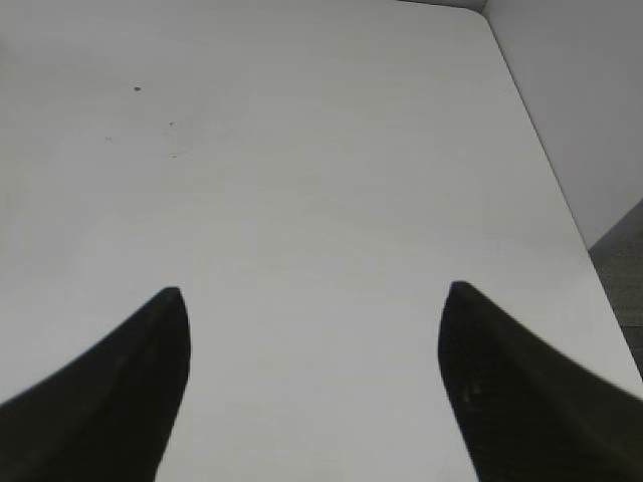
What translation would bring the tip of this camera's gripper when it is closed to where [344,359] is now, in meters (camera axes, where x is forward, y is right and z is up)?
(0.215, 0.015, -0.068)

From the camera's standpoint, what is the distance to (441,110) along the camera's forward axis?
1.662 ft

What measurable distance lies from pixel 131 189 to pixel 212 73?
6.31 inches

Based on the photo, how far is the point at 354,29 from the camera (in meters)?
0.570

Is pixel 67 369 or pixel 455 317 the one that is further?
pixel 455 317

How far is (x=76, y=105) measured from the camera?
44.0cm

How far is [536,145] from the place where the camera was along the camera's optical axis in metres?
0.495

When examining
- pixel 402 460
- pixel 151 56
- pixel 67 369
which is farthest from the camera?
pixel 151 56

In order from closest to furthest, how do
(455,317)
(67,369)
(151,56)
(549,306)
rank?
(67,369), (455,317), (549,306), (151,56)

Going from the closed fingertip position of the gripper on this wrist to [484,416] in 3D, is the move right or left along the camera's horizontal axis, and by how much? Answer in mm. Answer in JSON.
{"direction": "right", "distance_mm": 33}

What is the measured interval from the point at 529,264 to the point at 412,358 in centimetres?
13.8

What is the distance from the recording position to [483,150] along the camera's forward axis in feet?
1.576

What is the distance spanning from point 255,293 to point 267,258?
0.031m

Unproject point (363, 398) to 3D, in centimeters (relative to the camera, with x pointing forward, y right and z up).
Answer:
(32.2, 2.6, -11.4)

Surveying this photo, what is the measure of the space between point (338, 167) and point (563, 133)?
0.217 meters

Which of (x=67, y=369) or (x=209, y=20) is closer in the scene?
(x=67, y=369)

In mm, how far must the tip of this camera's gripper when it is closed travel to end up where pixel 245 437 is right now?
211

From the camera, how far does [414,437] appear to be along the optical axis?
12.29 inches

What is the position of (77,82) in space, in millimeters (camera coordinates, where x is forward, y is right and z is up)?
(457, -226, 129)

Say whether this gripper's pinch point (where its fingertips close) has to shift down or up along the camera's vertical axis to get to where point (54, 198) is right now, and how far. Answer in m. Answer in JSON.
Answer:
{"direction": "up", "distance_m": 0.044}

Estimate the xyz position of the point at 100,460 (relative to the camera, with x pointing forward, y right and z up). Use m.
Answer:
(0.073, -0.033, -0.035)

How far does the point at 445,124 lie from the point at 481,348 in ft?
1.401

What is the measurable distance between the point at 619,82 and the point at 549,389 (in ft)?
1.330

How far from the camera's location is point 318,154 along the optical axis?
446 millimetres

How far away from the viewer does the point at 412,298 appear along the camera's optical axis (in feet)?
1.219

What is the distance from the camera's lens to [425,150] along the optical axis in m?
0.469

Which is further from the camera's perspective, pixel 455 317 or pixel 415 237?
pixel 415 237
